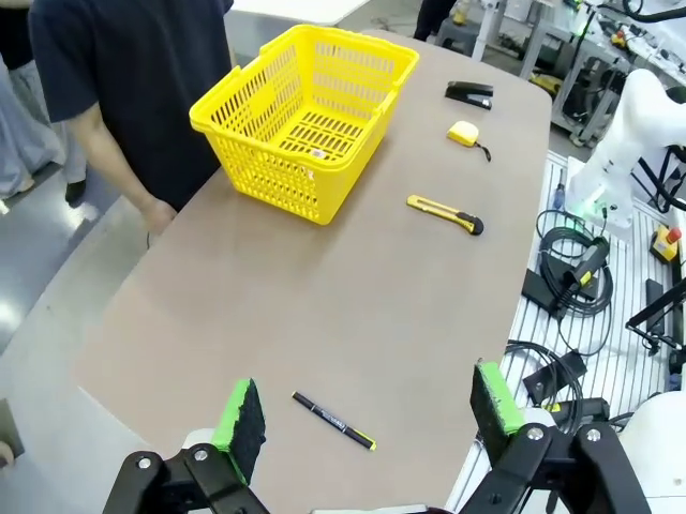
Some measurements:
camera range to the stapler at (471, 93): 0.844 m
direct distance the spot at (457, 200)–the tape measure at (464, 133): 0.178 m
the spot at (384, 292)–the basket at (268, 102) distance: 0.404 m
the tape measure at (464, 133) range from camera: 0.765 m
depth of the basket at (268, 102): 0.670 m
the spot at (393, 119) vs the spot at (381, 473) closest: The spot at (381, 473)
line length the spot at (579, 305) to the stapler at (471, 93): 0.554 m
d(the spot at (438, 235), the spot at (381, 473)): 0.398 m
